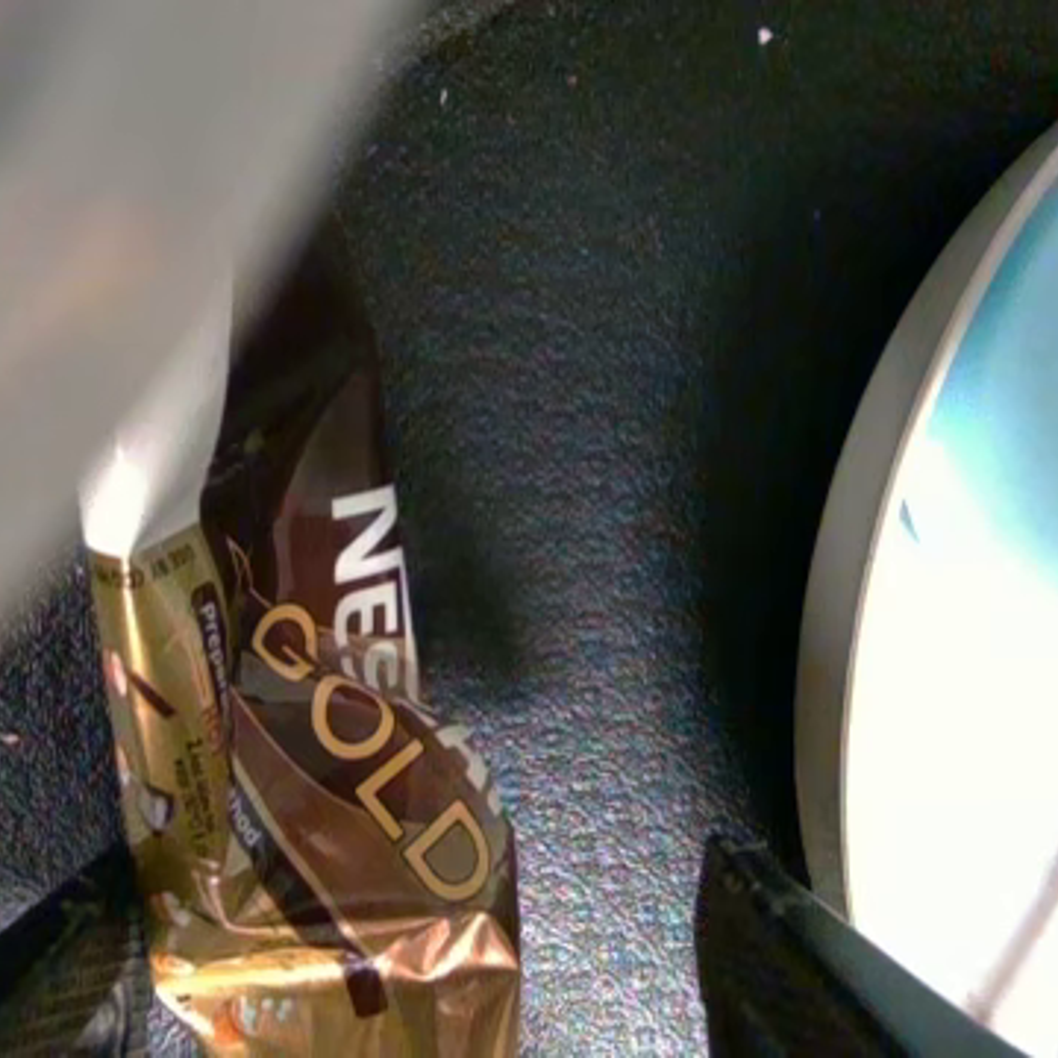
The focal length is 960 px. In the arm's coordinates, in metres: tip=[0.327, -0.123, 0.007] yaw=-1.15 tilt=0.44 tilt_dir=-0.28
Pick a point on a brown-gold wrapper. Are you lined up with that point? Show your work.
Brown-gold wrapper: at (324, 768)
Where the gripper would land: (380, 807)
Gap right in the image ≈ -0.011 m
Gap up in the image ≈ 0.015 m
Image right, in the arm's axes = (cos(yaw), sin(yaw)) = (cos(-1.15), sin(-1.15)) = (0.408, -0.913)
Image up, in the arm's axes = (-sin(yaw), cos(yaw)) = (0.913, 0.408)
Move = gap right × image right + gap up × image up = -0.011 × (0.408, -0.913) + 0.015 × (0.913, 0.408) = (0.009, 0.016) m
Goal = tip + move = (0.327, -0.123) + (0.009, 0.016) = (0.336, -0.107) m
Distance to move = √(0.009² + 0.016²) = 0.018 m
Lined up (within 0.02 m)? 0.018 < 0.02, so yes
